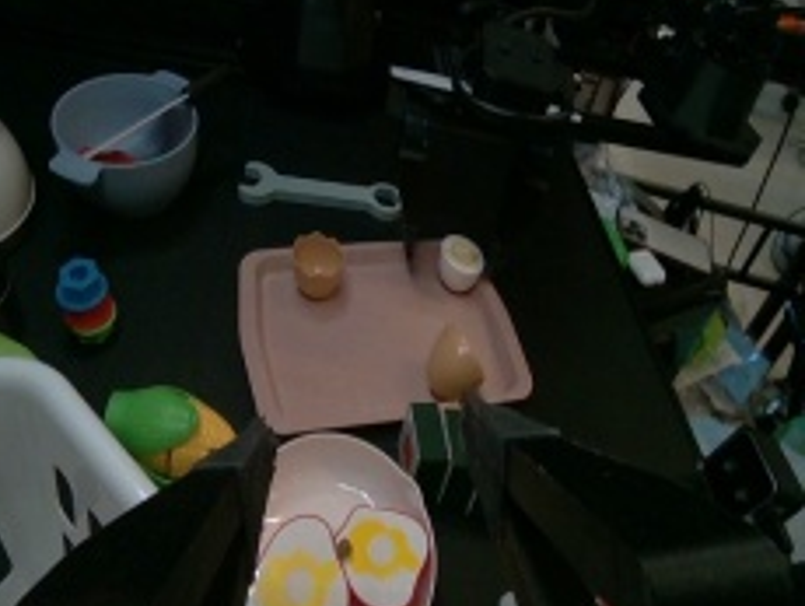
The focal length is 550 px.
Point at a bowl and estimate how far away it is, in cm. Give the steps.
Location: (145, 173)
Endpoints: (124, 75), (124, 215)
Size in the image = 215 - 75 = 140 px
Actual size: about 12.0 cm
Distance = focal length * actual size / size in the image = 550 * 12.0 / 140 = 47.1 cm
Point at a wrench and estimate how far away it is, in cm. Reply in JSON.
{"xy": [260, 183], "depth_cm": 53.0}
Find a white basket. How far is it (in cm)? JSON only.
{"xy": [8, 471], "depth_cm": 26.1}
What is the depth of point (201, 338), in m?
0.427
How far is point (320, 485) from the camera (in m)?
0.345
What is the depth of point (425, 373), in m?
0.434
